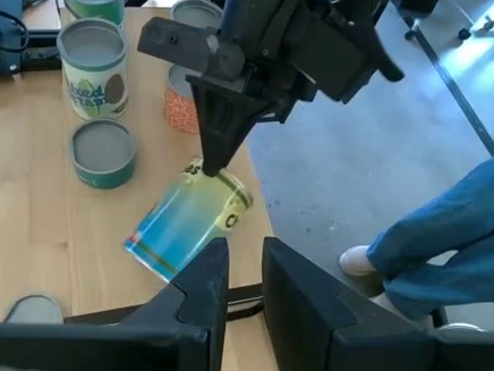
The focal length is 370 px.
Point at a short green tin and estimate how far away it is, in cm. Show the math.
Position in the image: (103, 157)
Endpoints: (103, 119), (103, 188)
Size in pixels = 188 − 119 = 69 px
Real size ≈ 7.0 cm
Distance = focal length × real size ÷ size in pixels = 370 × 7.0 ÷ 69 = 37.5 cm
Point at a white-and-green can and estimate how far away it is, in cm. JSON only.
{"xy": [94, 65], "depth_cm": 33.5}
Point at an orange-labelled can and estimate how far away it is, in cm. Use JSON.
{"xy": [180, 106], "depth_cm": 38.4}
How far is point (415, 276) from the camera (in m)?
1.089
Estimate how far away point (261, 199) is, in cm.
39.6
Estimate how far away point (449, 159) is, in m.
1.650
